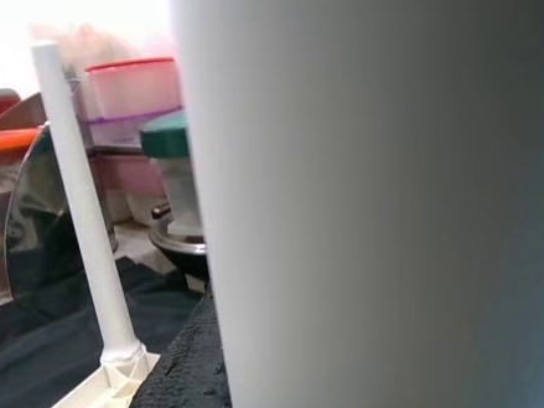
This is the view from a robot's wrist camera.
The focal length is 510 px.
Looking at the surface at column 205, row 393 and the surface at column 456, row 3, the camera sits closer to the surface at column 456, row 3.
Along the camera's viewing axis, the surface at column 404, row 313 is 5.2 centimetres out.
Seen from the camera, the surface at column 293, row 331 lies at a depth of 5.7 centimetres.
Relative to the camera, the surface at column 383, row 225 sits at a depth of 4.9 centimetres.
